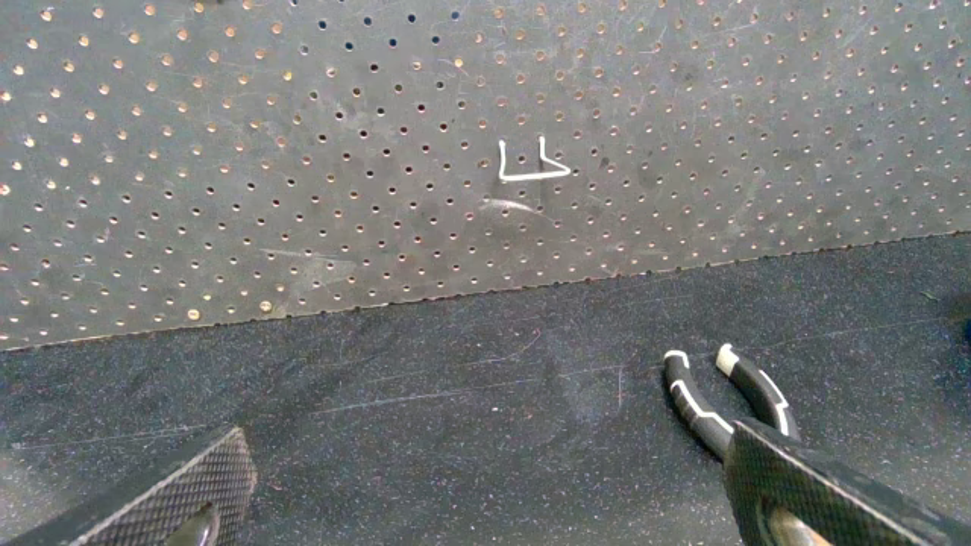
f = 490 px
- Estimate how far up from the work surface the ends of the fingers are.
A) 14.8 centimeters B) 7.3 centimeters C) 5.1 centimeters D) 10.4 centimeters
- A)
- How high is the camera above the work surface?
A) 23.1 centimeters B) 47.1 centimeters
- A)
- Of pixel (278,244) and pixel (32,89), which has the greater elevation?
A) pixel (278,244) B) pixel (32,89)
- B)
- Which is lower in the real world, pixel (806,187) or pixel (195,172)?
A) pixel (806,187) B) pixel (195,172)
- A)
